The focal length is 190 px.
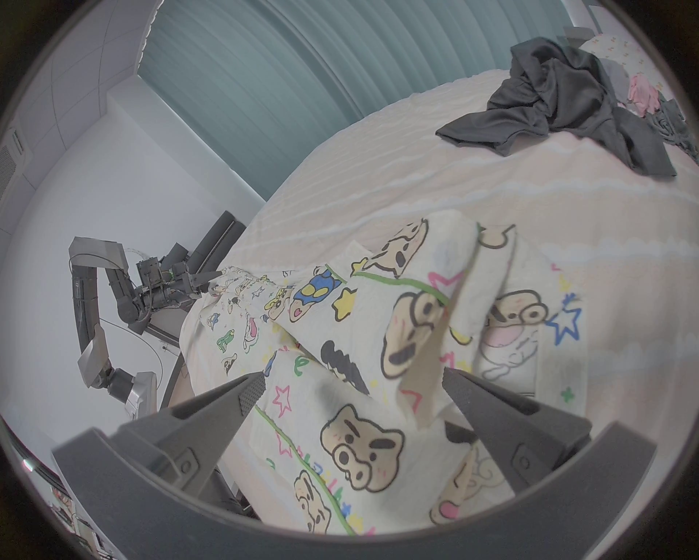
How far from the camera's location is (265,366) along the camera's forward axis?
0.169 meters

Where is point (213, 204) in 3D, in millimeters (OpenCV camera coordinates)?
(-1577, -876, 1797)

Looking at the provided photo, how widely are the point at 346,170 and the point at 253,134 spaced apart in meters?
1.819

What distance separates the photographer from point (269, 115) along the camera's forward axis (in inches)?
49.41

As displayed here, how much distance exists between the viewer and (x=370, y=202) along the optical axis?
0.260 metres

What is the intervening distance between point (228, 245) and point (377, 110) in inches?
77.57

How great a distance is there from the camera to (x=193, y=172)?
154.7 centimetres

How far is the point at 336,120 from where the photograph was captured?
1182 mm

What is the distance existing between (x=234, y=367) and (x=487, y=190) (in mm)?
357

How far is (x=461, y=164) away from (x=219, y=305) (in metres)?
0.477

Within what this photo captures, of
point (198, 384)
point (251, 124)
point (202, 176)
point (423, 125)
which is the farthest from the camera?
point (202, 176)

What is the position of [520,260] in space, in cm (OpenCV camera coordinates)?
(9.9, -1.1, 8.5)

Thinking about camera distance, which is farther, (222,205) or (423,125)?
(222,205)

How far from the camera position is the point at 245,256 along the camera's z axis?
51.6 cm

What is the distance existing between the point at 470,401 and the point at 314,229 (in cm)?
31.5

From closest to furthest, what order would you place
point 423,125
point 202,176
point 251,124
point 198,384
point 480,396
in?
point 480,396, point 198,384, point 423,125, point 251,124, point 202,176

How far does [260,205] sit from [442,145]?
2.498 metres

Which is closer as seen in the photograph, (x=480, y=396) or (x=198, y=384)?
(x=480, y=396)

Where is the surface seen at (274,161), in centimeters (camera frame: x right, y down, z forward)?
(-79.8, -126.2, 172.1)

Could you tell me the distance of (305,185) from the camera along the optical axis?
0.589 m

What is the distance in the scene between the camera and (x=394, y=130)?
0.434m

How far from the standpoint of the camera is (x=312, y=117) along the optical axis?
3.951 ft

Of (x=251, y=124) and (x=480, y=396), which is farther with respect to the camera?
(x=251, y=124)
